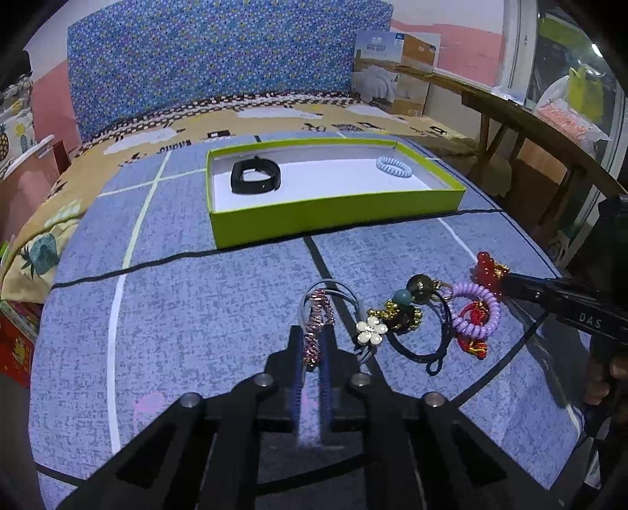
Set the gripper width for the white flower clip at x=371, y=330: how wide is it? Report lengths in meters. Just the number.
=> 0.016
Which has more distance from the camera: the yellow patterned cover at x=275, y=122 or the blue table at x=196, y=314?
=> yellow patterned cover
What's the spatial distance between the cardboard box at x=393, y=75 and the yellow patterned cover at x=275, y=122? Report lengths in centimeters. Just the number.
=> 78.9
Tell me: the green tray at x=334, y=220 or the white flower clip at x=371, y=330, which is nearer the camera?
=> white flower clip
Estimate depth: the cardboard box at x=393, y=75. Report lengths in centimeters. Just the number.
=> 91.0
